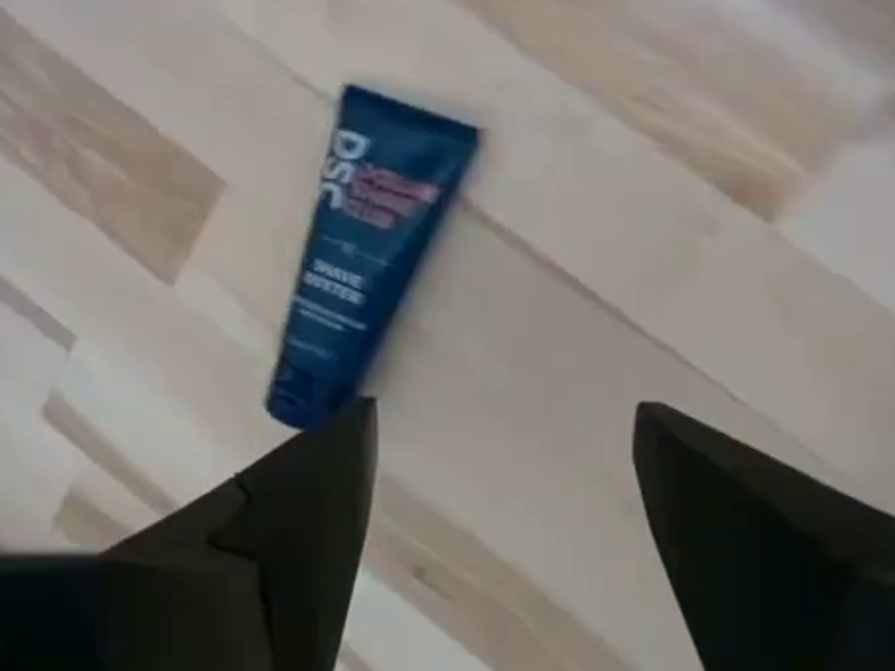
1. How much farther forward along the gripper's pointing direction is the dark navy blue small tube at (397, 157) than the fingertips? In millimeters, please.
99 millimeters
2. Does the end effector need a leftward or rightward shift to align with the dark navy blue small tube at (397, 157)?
left
